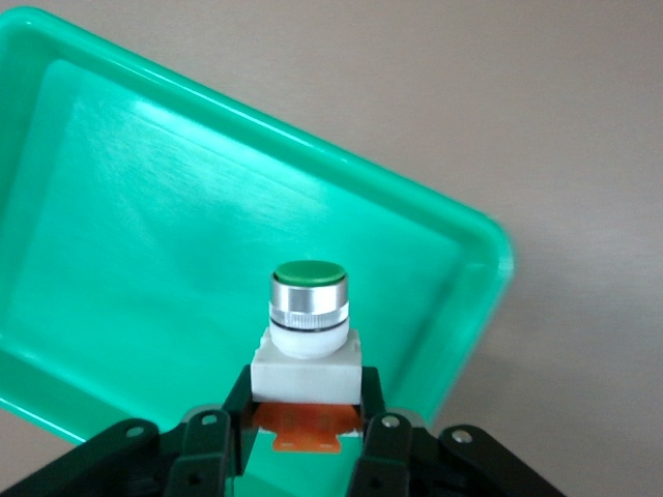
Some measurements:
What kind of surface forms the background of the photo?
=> It is a plain, smooth, greyish-beige surface.
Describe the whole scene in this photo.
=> A black two-fingered gripper reaches in from the bottom edge, holding a white block topped with a silver-ringed, green-capped push button. An orange piece sits beneath the white block. Behind it, a shiny green tray rests at an angle on a plain greyish-beige surface.
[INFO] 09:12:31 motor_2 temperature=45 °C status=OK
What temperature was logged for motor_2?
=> 45 °C
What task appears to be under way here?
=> Holding a push button over a tray
Is the spot at pixel (x=448, y=443) set back farther from the camera than the green-capped button at (x=308, y=331)?
=> Nope.
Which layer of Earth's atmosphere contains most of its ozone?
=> The stratosphere
